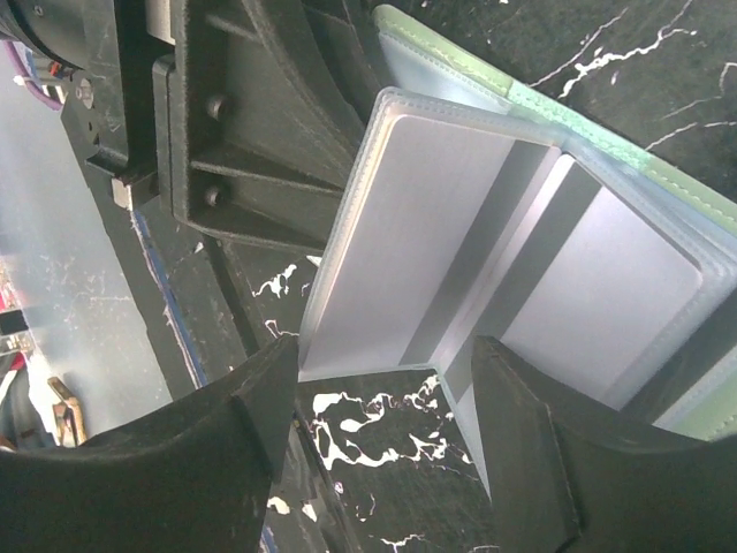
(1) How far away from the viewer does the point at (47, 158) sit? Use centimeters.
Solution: 45.5 cm
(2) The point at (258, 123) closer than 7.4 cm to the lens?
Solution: No
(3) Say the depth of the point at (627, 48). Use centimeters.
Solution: 12.5 cm
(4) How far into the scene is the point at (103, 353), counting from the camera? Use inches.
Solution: 18.6 in
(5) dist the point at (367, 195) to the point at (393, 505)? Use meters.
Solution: 0.171 m
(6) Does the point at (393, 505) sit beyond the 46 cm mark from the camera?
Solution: No
